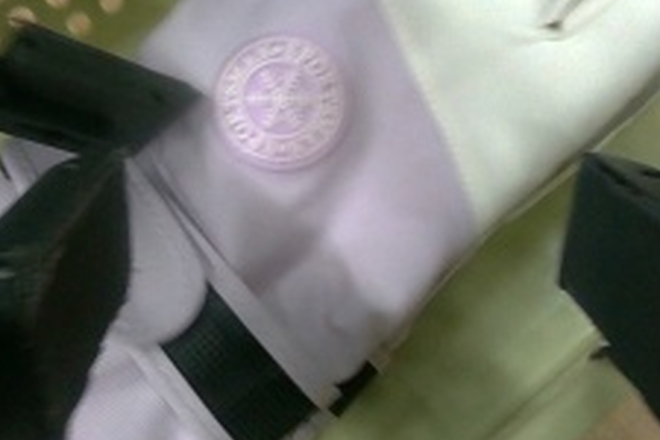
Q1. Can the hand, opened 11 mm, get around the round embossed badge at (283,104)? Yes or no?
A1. No.

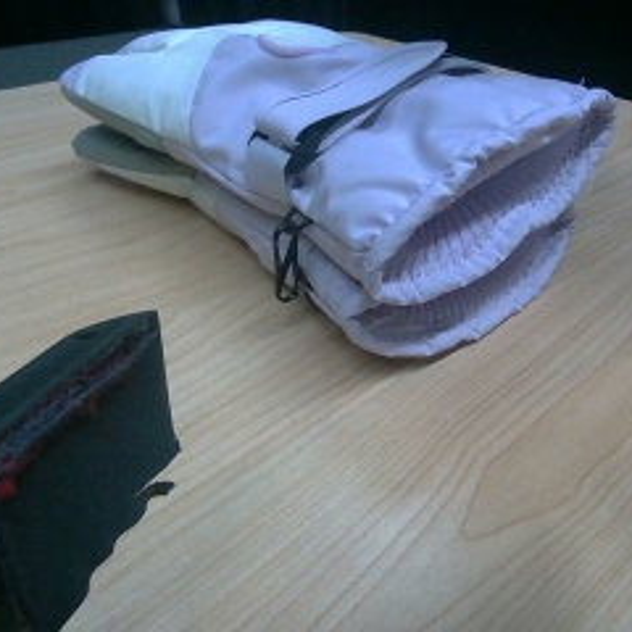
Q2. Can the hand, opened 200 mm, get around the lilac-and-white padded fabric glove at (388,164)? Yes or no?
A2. Yes.

